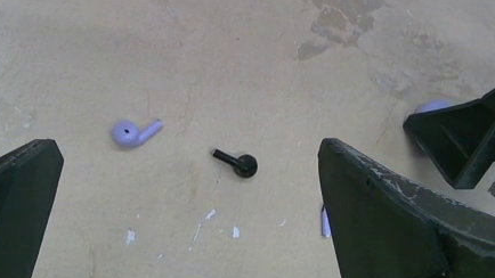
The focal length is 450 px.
Prompt: What's the distance from the claw tips to the pale lavender earbud @ x=126, y=133, in millimetres?
Response: My estimate: 133 millimeters.

